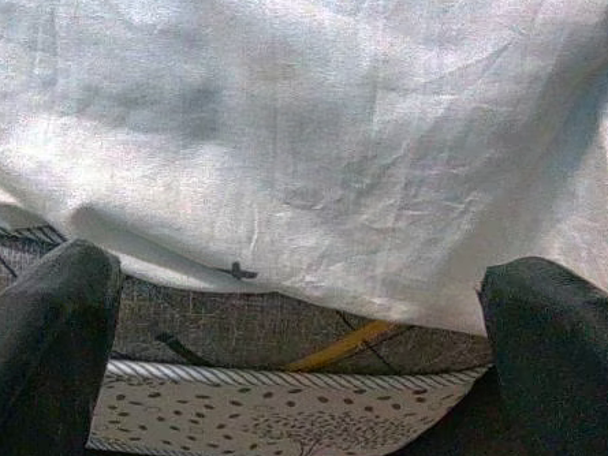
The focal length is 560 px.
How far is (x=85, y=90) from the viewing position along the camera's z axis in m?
0.193

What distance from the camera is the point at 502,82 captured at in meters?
0.191

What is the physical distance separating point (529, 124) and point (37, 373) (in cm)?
18.3

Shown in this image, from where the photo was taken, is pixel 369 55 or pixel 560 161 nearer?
pixel 369 55

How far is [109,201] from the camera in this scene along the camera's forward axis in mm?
199

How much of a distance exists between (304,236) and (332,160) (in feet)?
0.105

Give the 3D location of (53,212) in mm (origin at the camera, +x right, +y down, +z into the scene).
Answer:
(-92, -6, 198)

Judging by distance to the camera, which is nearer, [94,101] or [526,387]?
[526,387]

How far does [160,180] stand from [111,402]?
0.565ft

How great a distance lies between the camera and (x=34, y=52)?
189mm

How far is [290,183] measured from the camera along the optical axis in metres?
0.205

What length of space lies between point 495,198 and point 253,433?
0.228 meters

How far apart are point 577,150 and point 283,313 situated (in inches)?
5.34

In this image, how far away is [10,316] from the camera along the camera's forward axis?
2.54 inches

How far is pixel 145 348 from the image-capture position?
10.34 inches

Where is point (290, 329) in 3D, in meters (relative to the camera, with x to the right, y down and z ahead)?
(-0.007, 0.048, 0.264)

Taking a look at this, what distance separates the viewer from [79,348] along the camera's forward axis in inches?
2.93

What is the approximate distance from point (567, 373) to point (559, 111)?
5.79 inches

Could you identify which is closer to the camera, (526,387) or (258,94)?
(526,387)

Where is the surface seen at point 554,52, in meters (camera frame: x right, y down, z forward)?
(0.082, -0.058, 0.193)

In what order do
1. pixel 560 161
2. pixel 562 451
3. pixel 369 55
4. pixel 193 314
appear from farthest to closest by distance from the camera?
pixel 193 314
pixel 560 161
pixel 369 55
pixel 562 451

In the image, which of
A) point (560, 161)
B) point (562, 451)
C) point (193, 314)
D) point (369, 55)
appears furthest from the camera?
point (193, 314)

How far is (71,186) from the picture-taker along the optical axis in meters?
0.197
